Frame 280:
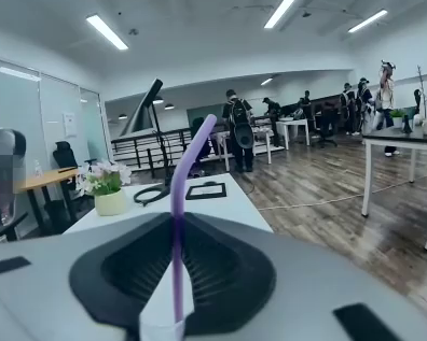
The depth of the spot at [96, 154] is 3.24 m.
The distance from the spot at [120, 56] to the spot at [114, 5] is 1.71 m.
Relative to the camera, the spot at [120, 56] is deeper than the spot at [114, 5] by 1.55 m.
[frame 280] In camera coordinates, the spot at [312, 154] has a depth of 3.47 m.
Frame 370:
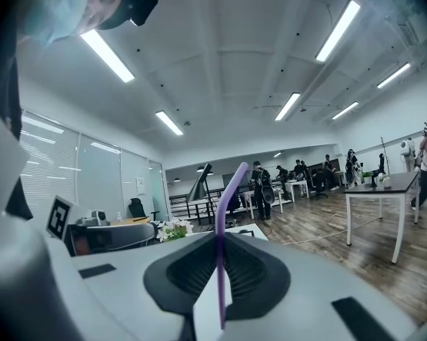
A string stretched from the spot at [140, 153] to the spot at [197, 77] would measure 2.61 m.
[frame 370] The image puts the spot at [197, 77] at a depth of 2.44 m.
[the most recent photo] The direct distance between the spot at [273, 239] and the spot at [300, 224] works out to 0.78 m.
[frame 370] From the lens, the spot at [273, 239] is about 1.62 m away.
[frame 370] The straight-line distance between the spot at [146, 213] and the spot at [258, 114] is 5.19 m.
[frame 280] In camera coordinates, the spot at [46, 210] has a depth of 1.55 m.
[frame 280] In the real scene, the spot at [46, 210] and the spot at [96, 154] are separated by 2.03 m, point to point.
